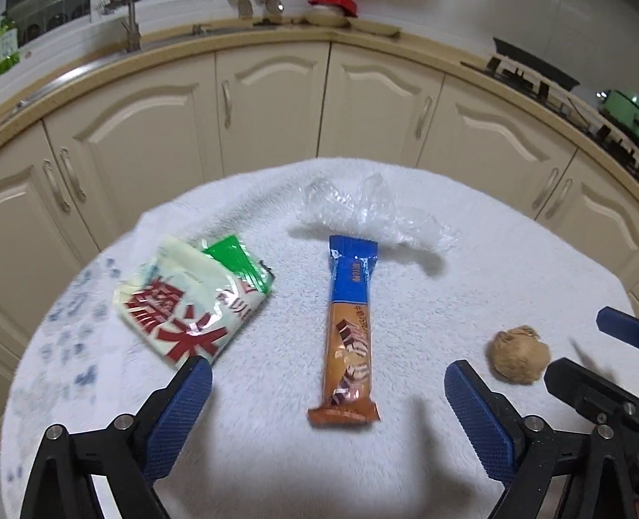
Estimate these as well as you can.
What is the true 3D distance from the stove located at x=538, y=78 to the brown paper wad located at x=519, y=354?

Roughly 875 millimeters in a straight line.

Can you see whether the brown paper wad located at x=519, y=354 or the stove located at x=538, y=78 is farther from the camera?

It would be the stove.

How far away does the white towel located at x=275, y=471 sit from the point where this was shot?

Roughly 111 millimeters from the viewpoint.

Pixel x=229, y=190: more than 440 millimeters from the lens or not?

No.

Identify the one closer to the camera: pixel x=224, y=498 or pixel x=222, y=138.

The nearer one is pixel x=224, y=498.

